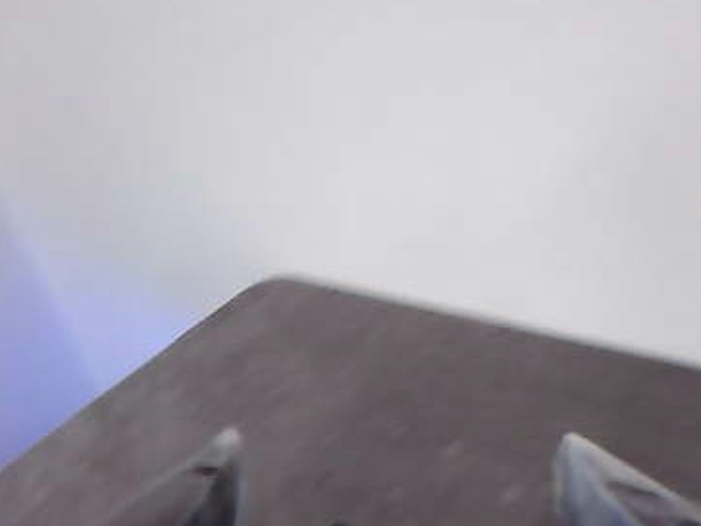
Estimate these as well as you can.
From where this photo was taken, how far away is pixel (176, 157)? 45.5 inches
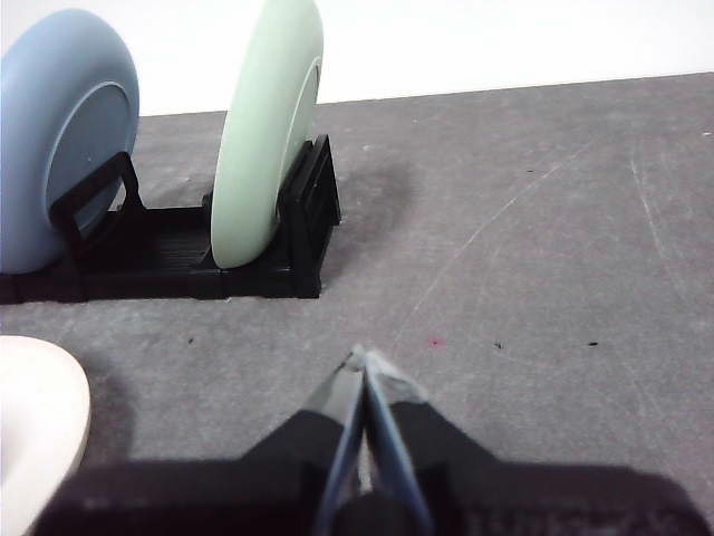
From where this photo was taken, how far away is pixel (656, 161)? 18.7 inches
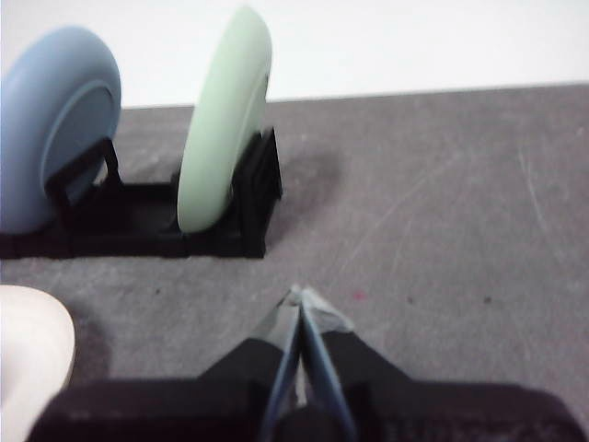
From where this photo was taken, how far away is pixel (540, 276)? 12.2 inches
